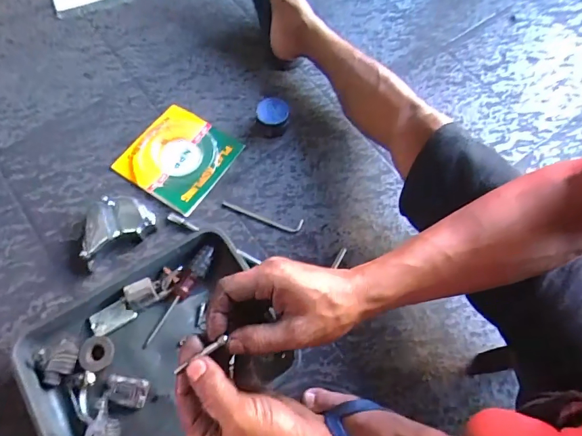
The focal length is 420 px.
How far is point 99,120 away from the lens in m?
0.816

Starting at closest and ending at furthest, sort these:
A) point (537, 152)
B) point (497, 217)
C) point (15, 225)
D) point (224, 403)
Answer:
point (224, 403), point (497, 217), point (15, 225), point (537, 152)

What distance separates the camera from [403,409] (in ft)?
2.073

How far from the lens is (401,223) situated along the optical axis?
2.464 ft

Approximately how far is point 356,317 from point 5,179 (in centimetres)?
72.2

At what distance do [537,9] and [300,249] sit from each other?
811 mm

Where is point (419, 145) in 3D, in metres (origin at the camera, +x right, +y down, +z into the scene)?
(0.212, -0.120, 0.690)

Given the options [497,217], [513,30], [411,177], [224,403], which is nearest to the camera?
[224,403]

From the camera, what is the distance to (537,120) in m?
0.844

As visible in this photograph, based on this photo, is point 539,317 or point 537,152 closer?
point 539,317

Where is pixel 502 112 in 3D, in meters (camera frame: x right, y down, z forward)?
(0.432, -0.216, 0.850)

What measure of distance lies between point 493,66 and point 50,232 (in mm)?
937

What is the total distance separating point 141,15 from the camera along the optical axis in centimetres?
92.3

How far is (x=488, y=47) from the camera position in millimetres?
917

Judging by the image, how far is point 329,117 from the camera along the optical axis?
2.749ft

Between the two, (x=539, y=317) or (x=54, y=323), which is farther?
(x=54, y=323)

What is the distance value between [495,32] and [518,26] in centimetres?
6.3

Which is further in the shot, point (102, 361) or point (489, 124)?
point (489, 124)

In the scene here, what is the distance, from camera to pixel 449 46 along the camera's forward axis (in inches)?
36.15

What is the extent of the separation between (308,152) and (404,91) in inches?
8.10

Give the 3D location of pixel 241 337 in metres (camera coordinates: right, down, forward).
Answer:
(-0.039, 0.095, 0.331)

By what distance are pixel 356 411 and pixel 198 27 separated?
2.718 ft

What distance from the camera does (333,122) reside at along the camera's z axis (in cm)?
83.3
